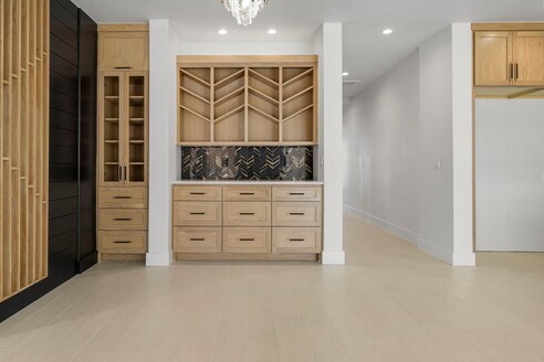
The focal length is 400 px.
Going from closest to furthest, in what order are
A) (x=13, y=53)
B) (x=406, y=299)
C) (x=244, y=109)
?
(x=13, y=53)
(x=406, y=299)
(x=244, y=109)

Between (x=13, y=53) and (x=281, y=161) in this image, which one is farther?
(x=281, y=161)

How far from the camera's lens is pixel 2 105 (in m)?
2.67

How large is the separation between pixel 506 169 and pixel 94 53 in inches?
208

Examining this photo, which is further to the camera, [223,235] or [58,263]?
[223,235]

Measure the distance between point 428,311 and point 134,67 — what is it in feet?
12.4

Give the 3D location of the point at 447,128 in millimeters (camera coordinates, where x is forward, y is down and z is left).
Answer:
(4703, -613, -2014)

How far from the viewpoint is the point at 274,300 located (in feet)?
10.8

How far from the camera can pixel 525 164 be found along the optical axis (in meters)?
5.32

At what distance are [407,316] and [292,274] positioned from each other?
4.44 ft

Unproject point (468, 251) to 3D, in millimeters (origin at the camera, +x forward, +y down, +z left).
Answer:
(4610, 770, -2168)

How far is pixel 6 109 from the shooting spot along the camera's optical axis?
2.73 metres

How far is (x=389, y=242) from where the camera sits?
594 cm

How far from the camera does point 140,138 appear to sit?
15.5 feet

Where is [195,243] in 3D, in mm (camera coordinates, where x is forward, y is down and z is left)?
(4551, 709, 883)

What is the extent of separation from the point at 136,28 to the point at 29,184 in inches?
88.8

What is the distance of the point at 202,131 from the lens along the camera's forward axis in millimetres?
5174

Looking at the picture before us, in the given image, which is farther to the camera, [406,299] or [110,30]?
[110,30]

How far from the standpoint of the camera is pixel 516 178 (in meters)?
5.32

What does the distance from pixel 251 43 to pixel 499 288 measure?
3870 mm

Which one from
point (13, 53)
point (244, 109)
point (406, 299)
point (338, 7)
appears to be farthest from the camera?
point (244, 109)

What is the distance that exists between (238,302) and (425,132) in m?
3.41

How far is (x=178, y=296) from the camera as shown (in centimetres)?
335
